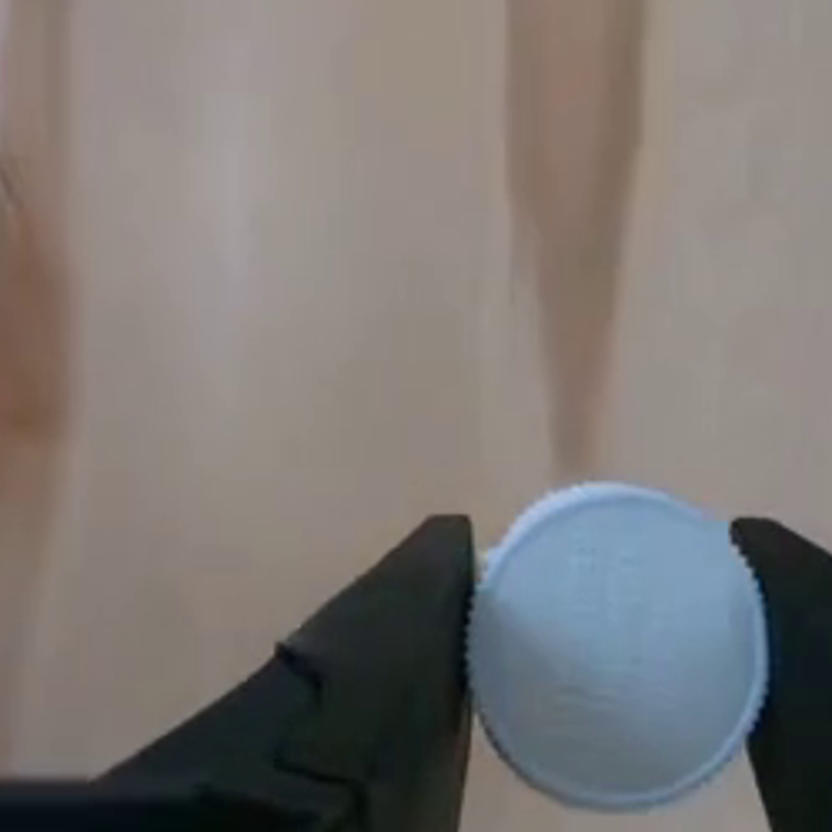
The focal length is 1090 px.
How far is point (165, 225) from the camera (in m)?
0.19
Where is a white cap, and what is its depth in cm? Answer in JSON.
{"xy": [616, 609], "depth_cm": 9.0}
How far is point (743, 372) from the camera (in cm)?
21.4
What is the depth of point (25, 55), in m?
0.19
